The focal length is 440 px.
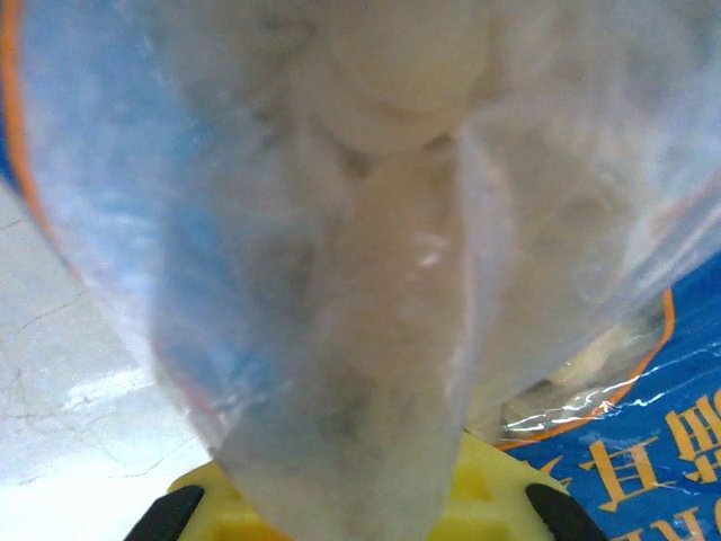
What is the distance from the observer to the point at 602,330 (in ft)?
0.482

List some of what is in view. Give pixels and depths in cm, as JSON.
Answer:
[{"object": "blue bag", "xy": [608, 450], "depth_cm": 14.9}]

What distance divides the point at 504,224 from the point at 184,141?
0.095 m

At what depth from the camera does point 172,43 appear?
0.105 meters

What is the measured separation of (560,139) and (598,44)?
0.027 m

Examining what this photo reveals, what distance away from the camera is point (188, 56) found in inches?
4.20

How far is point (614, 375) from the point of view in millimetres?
148

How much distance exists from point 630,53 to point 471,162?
5.5cm

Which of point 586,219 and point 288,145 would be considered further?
point 586,219

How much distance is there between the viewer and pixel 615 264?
0.145 m

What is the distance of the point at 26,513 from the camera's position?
145 mm

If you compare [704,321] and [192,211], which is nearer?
[192,211]

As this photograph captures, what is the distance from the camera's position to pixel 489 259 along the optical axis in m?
0.138

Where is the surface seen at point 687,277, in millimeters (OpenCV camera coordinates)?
(108, 2, 143)

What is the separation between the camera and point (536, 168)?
0.136m

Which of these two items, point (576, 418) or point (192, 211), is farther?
point (576, 418)

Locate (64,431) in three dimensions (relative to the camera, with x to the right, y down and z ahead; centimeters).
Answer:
(-9.0, 4.9, 13.6)

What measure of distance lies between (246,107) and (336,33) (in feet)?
0.097
